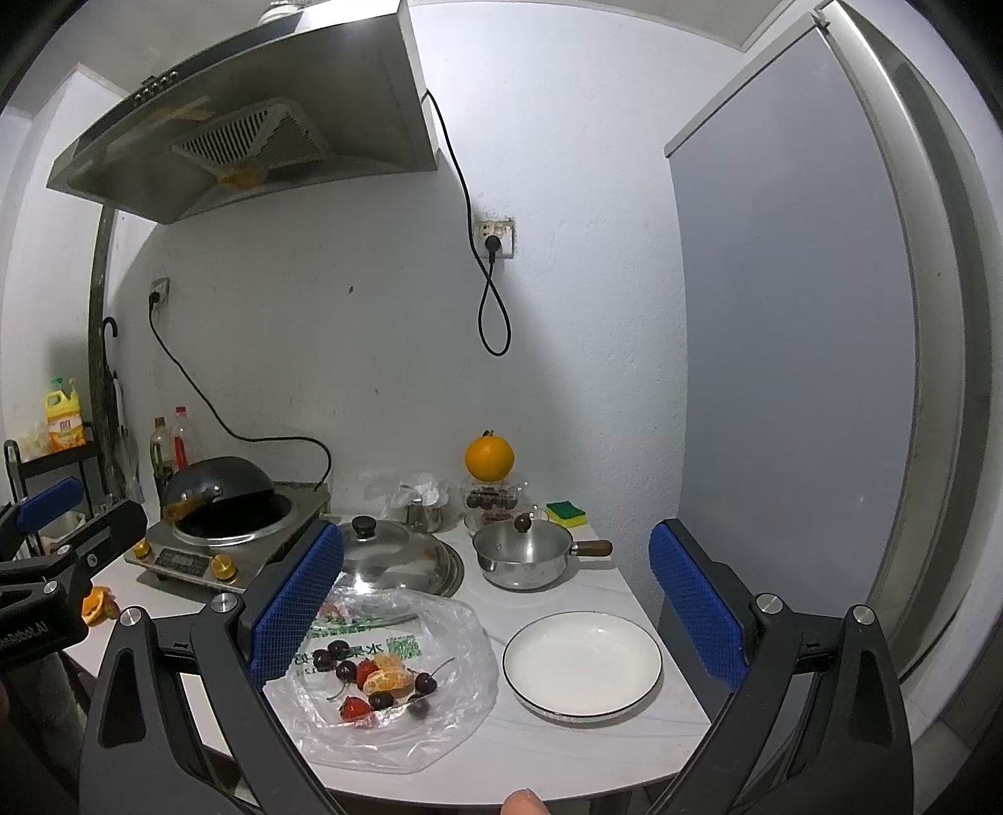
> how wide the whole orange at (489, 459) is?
approx. 9.1 centimeters
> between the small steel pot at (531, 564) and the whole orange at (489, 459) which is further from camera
the whole orange
